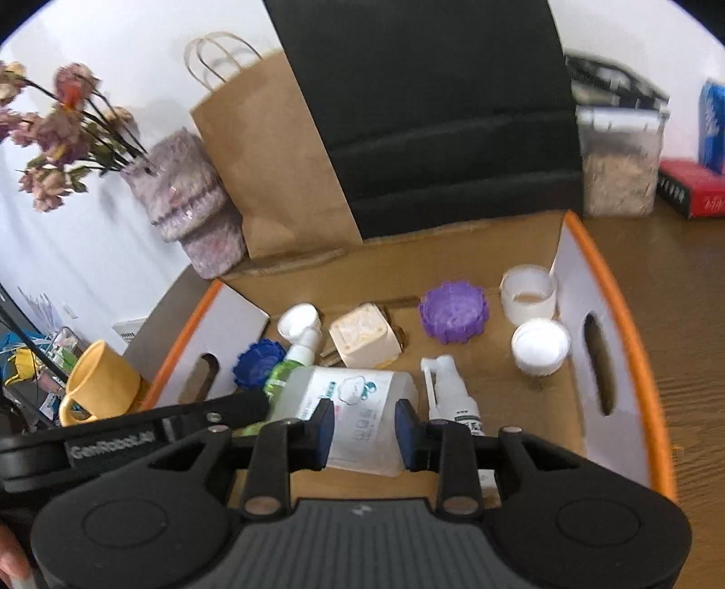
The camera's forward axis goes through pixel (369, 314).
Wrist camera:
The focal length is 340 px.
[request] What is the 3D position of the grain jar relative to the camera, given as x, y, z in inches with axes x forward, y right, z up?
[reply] 9.5, 10.3, 6.4
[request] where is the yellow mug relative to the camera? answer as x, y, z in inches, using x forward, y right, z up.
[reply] 12.8, -13.3, -3.2
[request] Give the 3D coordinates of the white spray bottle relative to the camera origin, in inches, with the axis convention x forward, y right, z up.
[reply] 7.6, 2.1, -1.7
